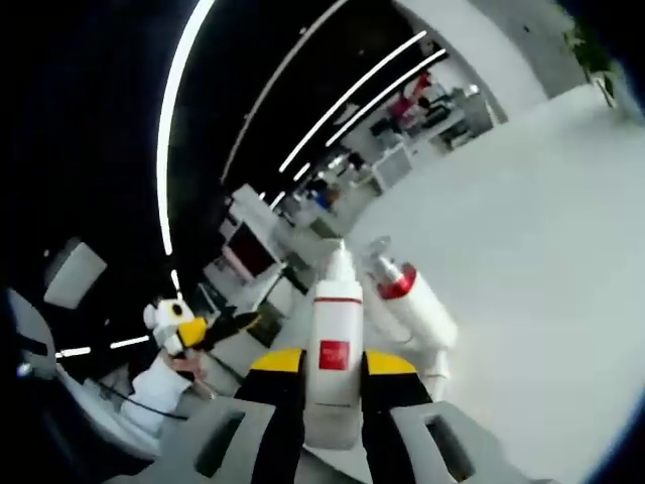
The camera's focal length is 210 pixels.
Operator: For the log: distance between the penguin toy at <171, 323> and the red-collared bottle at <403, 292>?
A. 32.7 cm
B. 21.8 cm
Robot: A
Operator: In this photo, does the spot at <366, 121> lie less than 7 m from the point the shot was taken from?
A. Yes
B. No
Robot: A
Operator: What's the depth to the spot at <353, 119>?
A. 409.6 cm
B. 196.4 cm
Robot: A
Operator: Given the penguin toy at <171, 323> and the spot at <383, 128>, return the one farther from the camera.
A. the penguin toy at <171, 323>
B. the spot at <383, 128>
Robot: B
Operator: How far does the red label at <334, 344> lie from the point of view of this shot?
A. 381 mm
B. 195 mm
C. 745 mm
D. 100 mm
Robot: D
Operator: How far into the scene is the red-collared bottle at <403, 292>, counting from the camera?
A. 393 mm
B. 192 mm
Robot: B
